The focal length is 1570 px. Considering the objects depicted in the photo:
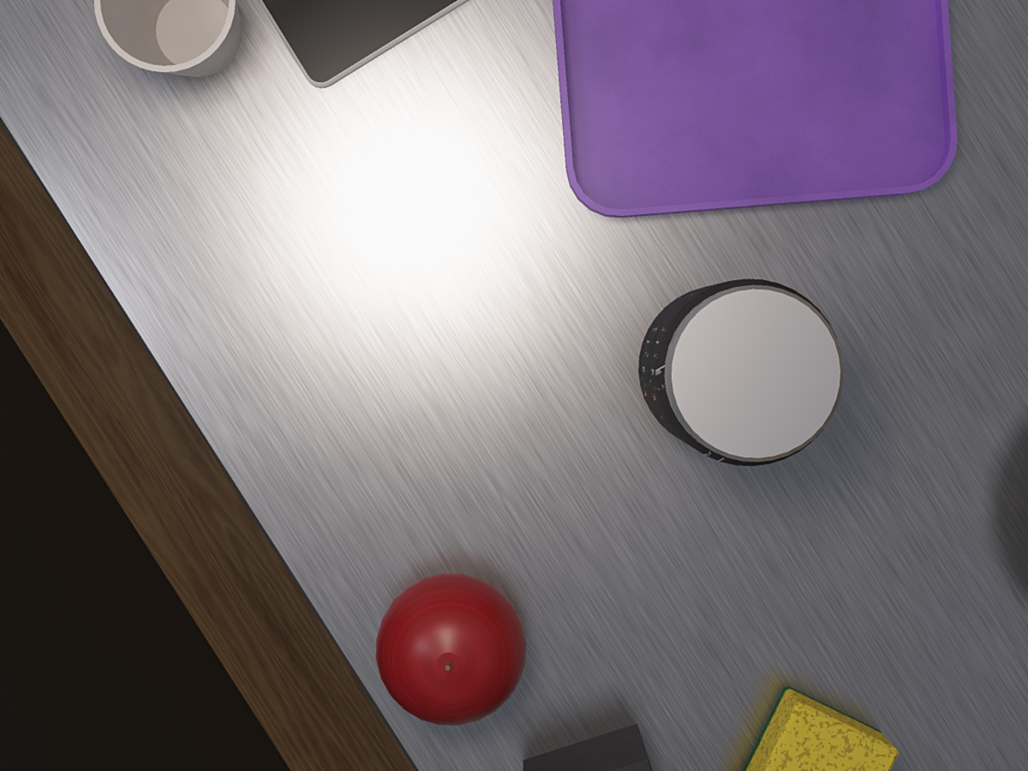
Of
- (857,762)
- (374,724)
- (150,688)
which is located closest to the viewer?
(857,762)

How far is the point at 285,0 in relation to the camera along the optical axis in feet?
2.759

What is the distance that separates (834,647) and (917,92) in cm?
30.5

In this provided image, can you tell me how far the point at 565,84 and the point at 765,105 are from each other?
0.358 ft

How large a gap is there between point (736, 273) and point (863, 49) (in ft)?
0.453

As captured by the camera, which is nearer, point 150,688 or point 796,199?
point 796,199

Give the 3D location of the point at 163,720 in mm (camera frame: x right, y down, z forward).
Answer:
(-326, 312, 1464)

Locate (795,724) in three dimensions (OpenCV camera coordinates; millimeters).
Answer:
(147, 177, 822)

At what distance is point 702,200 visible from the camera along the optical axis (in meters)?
0.850

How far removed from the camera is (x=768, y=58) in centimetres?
84.8

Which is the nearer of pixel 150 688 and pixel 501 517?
pixel 501 517

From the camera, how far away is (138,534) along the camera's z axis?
5.688 ft

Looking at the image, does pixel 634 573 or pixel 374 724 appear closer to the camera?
pixel 634 573

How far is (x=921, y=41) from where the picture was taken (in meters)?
0.847

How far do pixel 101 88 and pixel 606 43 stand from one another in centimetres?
27.4

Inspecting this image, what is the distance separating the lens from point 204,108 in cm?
85.1

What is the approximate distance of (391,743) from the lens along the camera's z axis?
1746mm

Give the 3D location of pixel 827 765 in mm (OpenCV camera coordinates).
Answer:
(164, 199, 822)

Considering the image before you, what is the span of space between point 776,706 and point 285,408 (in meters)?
0.313

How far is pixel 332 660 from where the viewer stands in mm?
1743

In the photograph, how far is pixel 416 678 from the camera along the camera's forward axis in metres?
0.791

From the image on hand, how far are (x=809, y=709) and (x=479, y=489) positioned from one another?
8.27 inches

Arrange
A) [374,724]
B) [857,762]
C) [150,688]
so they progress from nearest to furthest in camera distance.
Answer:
[857,762], [150,688], [374,724]
